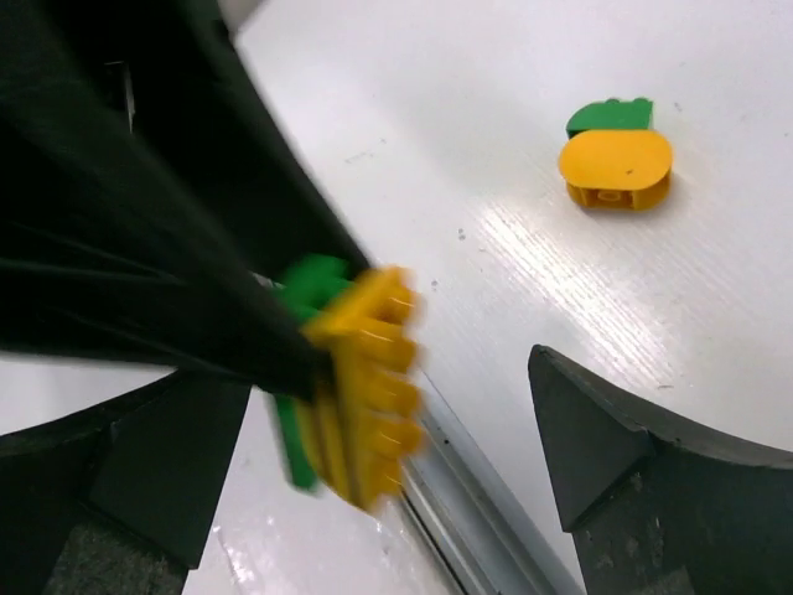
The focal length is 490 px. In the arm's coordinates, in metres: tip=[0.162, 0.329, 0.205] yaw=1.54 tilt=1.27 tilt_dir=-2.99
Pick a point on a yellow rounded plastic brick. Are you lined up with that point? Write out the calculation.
Yellow rounded plastic brick: pixel (612, 167)
Spot straight below the gripper: (388, 356)
Offset right in the picture ~ 0.062 m
Offset up in the picture ~ 0.135 m
Picture right, in the arm's axes = (cos(yaw), sin(yaw)) = (cos(1.54), sin(1.54)) = (0.031, 1.000)
Picture up, in the arm's axes = (-sin(yaw), cos(yaw)) = (-1.000, 0.031)
Move = offset right * picture right + offset up * picture up = 0.062 * (0.031, 1.000) + 0.135 * (-1.000, 0.031) = (-0.133, 0.066) m
Target = tip + move = (0.162, 0.329) + (-0.133, 0.066) = (0.029, 0.395) m
Distance to move = sqrt((-0.133)**2 + 0.066**2) = 0.148 m
Lined up (within 0.02 m)? 0.148 >= 0.02, so no
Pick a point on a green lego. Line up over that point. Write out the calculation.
Green lego: pixel (612, 114)
Spot straight below the gripper: (388, 356)
Offset right in the picture ~ 0.067 m
Offset up in the picture ~ 0.170 m
Picture right, in the arm's axes = (cos(yaw), sin(yaw)) = (cos(1.54), sin(1.54)) = (0.031, 1.000)
Picture up, in the arm's axes = (-sin(yaw), cos(yaw)) = (-1.000, 0.031)
Move = offset right * picture right + offset up * picture up = 0.067 * (0.031, 1.000) + 0.170 * (-1.000, 0.031) = (-0.168, 0.072) m
Target = tip + move = (0.162, 0.329) + (-0.168, 0.072) = (-0.006, 0.401) m
Distance to move = sqrt((-0.168)**2 + 0.072**2) = 0.183 m
Lined up to begin with (within 0.02 m)? 0.183 >= 0.02, so no
